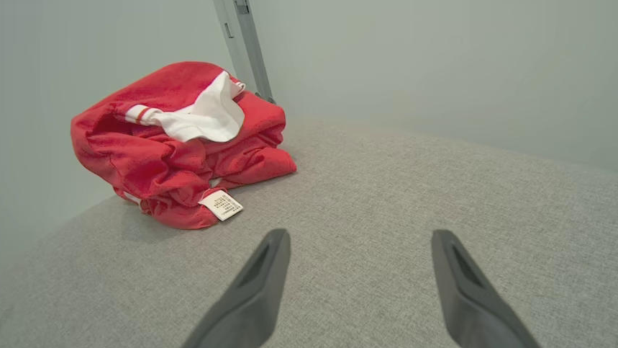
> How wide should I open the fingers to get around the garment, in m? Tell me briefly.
Approximately 0.175 m.
